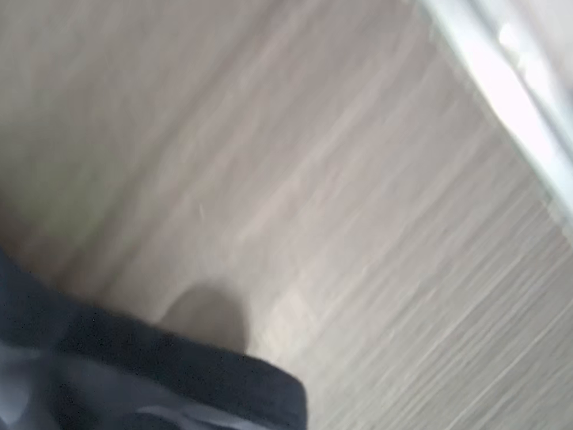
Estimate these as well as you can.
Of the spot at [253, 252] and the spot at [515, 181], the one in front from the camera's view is the spot at [253, 252].
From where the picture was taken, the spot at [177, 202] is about 11 centimeters away.
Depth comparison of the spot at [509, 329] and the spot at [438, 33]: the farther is the spot at [509, 329].
